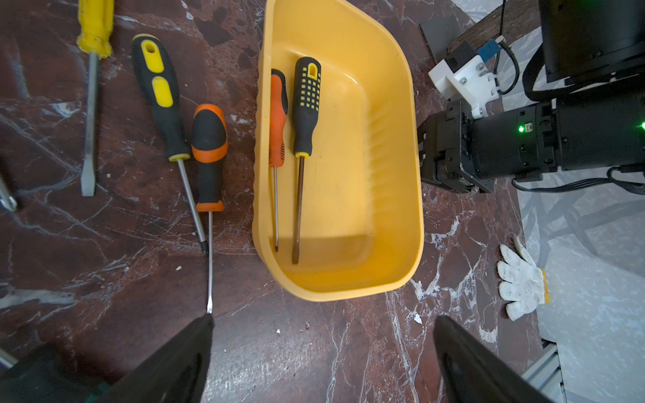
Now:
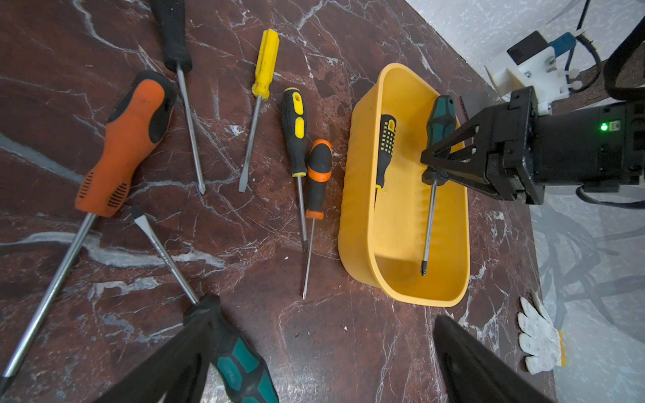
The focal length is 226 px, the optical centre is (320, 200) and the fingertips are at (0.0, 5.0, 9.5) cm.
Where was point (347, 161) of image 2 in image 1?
[256, 128]
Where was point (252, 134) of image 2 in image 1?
[90, 112]
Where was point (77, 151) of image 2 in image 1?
out of view
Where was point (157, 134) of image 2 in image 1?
out of view
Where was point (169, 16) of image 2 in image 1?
out of view
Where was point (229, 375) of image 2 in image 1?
out of view
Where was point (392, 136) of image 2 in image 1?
[315, 86]
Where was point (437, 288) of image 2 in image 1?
[387, 267]
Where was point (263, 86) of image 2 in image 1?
[93, 38]
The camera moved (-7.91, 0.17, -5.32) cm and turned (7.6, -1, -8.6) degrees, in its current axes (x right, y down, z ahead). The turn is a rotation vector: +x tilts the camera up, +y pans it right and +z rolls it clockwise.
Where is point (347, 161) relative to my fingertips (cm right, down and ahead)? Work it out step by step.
Match in image 1: (256, 128)
Lens distortion: small
With the camera's turn undone = (256, 128) rotated by (-7.6, 1, 8.6) degrees = (271, 152)
Disparity in x = 271 - 347 = -76 px
Pixels from centre = 271 - 320 = -49 px
Depth = (focal length * move right - pixels from centre * move ahead) / disparity = (226 * (-7.91) - (-49) * (-5.32)) / (-76) = (-1787.66 - 260.68) / (-76) = -2048.34 / (-76) = 27.0 cm
Right of the camera ~ 3.2 cm
Down from the camera ~ -4.3 cm
From the fingertips = (right, down, depth) - fingertips = (3.2, -4.3, 27.0) - (0.0, 5.0, 9.5) = (3.2, -9.3, 17.5) cm
Would the fingertips close on that exact spot? no
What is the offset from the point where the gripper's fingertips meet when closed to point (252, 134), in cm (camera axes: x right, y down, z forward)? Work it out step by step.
Match in image 1: (90, 112)
Lens distortion: small
With the camera's turn undone = (90, 112) rotated by (-7.6, 1, 8.6) degrees = (121, 116)
Disparity in x = 121 - 252 = -131 px
Pixels from centre = 121 - 320 = -199 px
Depth = (focal length * move right - pixels from centre * move ahead) / disparity = (226 * (-7.91) - (-199) * (-5.32)) / (-131) = (-1787.66 - 1058.68) / (-131) = -2846.34 / (-131) = 21.7 cm
Right of the camera ~ -6.6 cm
Down from the camera ~ -5.9 cm
From the fingertips = (right, down, depth) - fingertips = (-6.6, -5.9, 21.7) - (0.0, 5.0, 9.5) = (-6.6, -10.9, 12.2) cm
Would the fingertips close on that exact spot? no
